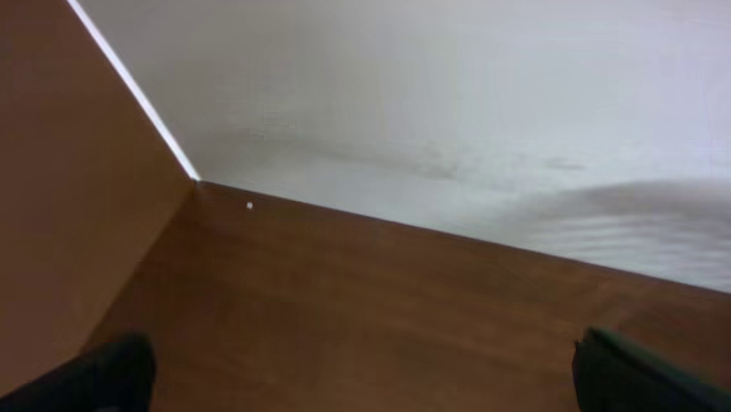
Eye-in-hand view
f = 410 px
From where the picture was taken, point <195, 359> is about 509mm away.
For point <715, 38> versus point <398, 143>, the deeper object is point <398, 143>.
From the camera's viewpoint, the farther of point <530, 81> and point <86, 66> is point <86, 66>.
